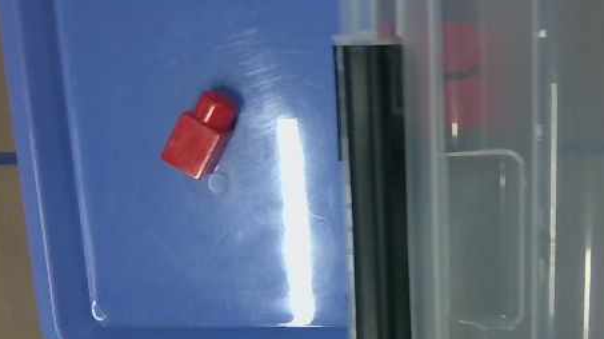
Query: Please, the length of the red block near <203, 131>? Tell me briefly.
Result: Probably 60 millimeters.
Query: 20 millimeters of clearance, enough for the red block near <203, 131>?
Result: no
